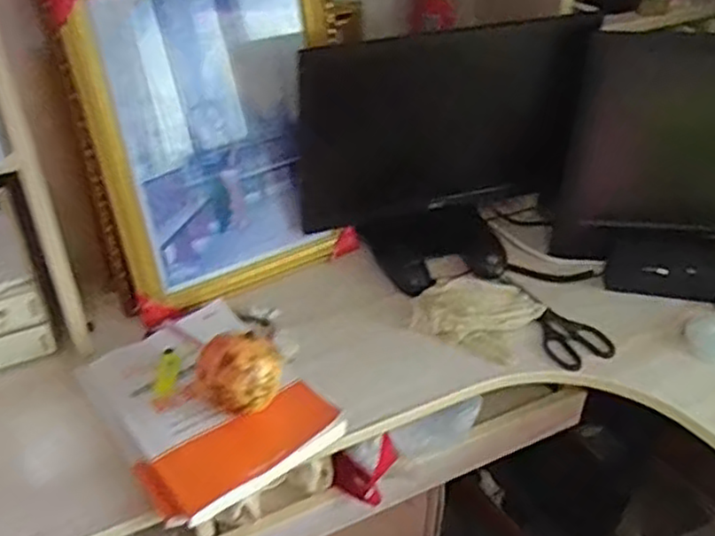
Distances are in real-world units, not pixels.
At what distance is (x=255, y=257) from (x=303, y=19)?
1.205 feet

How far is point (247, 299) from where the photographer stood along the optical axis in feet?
3.452

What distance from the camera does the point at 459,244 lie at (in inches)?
47.68

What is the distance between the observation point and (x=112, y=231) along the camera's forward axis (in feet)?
3.244

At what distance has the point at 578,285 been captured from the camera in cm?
110.5

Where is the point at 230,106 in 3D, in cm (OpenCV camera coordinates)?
(-18.4, -23.3, 99.2)

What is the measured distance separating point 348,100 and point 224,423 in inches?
19.55

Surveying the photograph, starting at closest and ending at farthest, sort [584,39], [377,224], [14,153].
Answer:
[14,153], [584,39], [377,224]

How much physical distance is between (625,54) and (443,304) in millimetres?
472

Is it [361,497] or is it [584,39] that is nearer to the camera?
[361,497]

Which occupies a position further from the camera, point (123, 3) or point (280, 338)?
point (280, 338)

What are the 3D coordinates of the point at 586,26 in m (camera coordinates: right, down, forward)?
(0.338, -0.359, 1.050)

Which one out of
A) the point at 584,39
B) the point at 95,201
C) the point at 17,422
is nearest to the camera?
the point at 17,422

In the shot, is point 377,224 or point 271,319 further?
point 377,224

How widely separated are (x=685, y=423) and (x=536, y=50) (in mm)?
565

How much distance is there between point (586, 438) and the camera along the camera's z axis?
4.932 feet

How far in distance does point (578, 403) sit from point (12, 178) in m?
0.857

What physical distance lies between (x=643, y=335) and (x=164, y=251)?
2.298 ft

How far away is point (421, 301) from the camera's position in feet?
3.359

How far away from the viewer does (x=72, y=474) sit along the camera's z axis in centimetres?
81.3

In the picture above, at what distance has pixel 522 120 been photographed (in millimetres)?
1124

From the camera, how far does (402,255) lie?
119.4cm

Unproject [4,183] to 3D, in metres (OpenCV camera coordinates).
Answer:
(-0.423, -0.101, 0.810)
